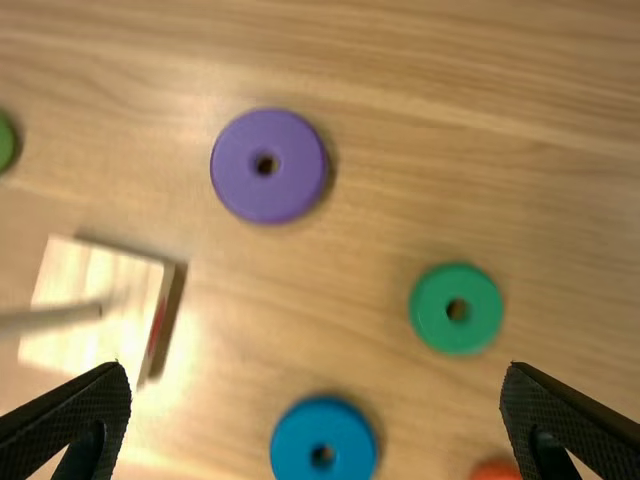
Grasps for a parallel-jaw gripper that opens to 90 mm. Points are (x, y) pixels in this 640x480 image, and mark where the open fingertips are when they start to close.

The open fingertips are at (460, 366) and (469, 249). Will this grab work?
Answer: Yes

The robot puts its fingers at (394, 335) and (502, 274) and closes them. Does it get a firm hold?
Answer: Yes

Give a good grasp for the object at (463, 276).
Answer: [[429, 363], [469, 250]]

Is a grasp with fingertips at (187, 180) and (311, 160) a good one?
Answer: No

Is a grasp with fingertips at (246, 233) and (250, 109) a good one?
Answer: Yes

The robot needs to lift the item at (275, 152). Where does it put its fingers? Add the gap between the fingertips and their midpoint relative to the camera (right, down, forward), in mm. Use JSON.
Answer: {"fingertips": [[215, 208], [325, 133]], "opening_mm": 90, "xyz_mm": [-29, -48, 263]}

